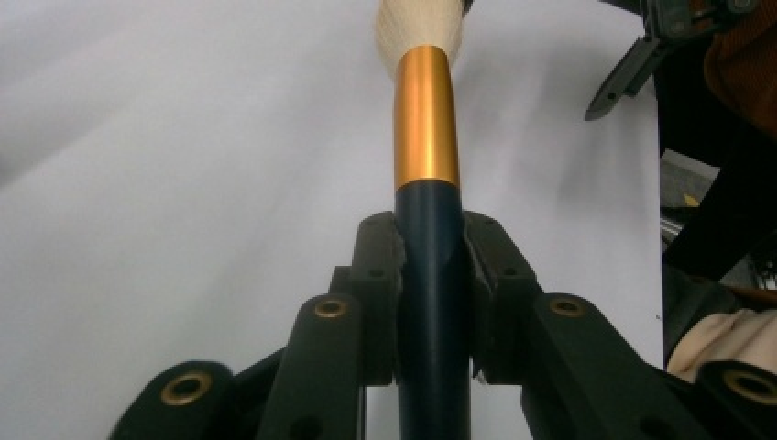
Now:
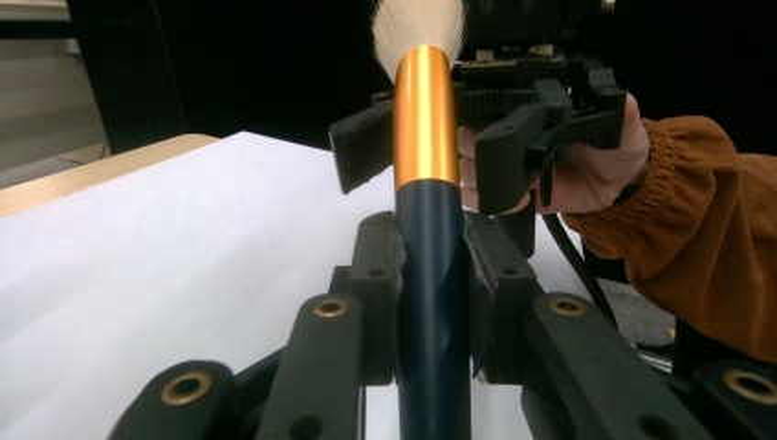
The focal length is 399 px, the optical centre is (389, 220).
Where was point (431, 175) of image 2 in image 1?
moved
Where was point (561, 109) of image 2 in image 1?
moved
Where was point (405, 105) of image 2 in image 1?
moved
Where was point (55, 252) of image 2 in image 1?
out of view
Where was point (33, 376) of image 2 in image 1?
[104, 93]
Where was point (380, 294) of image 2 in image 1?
on the gripper
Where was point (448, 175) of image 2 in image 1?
moved
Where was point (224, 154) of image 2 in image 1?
out of view
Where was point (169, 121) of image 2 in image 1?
out of view
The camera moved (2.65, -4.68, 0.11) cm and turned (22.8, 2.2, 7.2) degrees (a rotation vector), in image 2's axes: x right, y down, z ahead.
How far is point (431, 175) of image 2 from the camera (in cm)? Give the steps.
In image 1: it moved, so can't triangulate
Depth by eye ≈ 8.7 cm
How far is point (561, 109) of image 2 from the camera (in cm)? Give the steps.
In image 1: it moved, so can't triangulate
Depth by eye ≈ 13.3 cm
